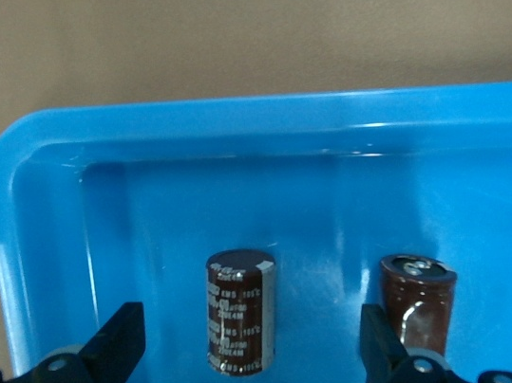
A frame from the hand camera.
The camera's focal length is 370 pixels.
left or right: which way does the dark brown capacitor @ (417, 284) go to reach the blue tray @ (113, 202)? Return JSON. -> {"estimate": "left"}
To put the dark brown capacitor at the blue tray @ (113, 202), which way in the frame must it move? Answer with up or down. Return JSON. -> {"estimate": "up"}
